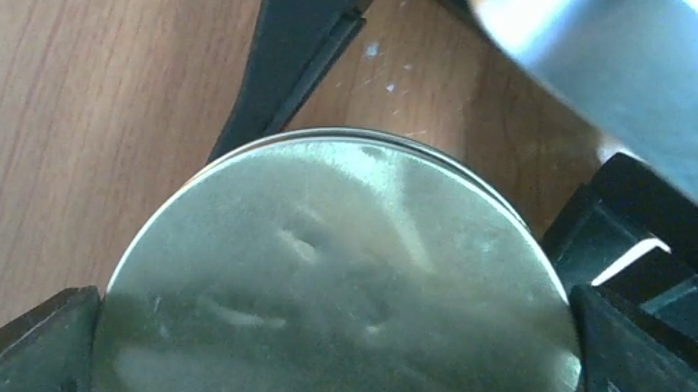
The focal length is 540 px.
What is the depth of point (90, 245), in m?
0.16
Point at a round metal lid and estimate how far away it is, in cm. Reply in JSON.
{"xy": [333, 297], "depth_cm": 8.9}
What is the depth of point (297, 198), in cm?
9.0
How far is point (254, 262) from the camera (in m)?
0.09
